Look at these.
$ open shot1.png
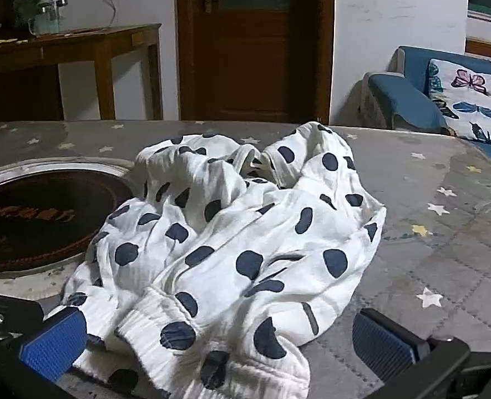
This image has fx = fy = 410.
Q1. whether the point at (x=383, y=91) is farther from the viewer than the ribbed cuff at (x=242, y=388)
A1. yes

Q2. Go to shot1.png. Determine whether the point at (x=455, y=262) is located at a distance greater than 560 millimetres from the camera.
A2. no

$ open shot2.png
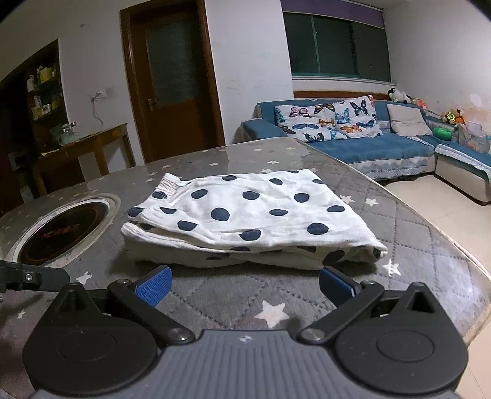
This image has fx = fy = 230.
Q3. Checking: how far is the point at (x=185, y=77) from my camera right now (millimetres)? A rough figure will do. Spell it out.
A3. two thousand fifty millimetres

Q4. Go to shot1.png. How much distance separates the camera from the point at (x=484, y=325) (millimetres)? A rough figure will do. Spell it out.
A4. two hundred forty-nine millimetres

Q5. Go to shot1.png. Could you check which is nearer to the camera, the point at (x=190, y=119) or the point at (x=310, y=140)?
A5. the point at (x=310, y=140)

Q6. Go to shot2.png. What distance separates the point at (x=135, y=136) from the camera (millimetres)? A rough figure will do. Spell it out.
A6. two thousand thirty-five millimetres

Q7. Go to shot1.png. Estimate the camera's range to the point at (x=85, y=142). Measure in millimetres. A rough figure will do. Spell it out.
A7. five hundred eighty-seven millimetres

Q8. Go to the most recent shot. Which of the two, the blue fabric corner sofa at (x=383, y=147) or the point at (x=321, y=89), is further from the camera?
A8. the point at (x=321, y=89)

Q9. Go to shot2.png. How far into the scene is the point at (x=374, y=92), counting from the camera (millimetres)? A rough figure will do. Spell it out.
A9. two thousand four hundred thirty-one millimetres

